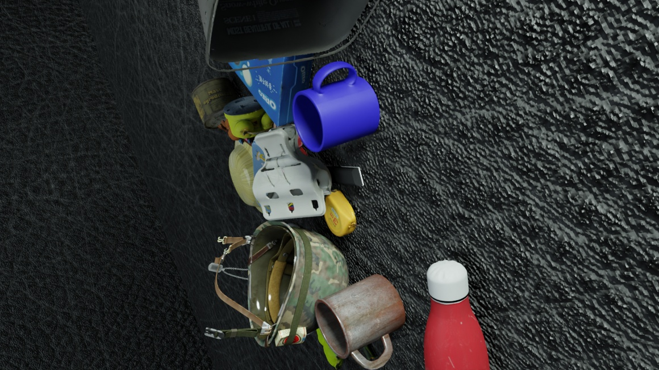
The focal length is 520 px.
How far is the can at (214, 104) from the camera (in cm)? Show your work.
Edges: (198, 85), (218, 127)
Physical span ≈ 9.7 cm
Span in pixels = √((218 − 198)² + (127 − 85)²) = 47 px
Depth = focal length × physical span / span in pixels = 520 × 9.7 / 47 = 107.3 cm
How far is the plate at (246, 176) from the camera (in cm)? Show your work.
Edges: (238, 140), (248, 205)
Physical span ≈ 14.6 cm
Span in pixels = √((248 − 238)² + (205 − 140)²) = 66 px
Depth = focal length × physical span / span in pixels = 520 × 14.6 / 66 = 115.0 cm
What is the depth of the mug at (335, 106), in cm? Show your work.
Edges: (293, 122), (375, 93)
Physical span ≈ 11.1 cm
Span in pixels = √((375 − 293)² + (122 − 93)²) = 87 px
Depth = focal length × physical span / span in pixels = 520 × 11.1 / 87 = 66.3 cm
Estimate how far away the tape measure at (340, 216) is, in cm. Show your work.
Edges: (330, 192), (350, 233)
Physical span ≈ 7.0 cm
Span in pixels = √((350 − 330)² + (233 − 192)²) = 46 px
Depth = focal length × physical span / span in pixels = 520 × 7.0 / 46 = 79.1 cm
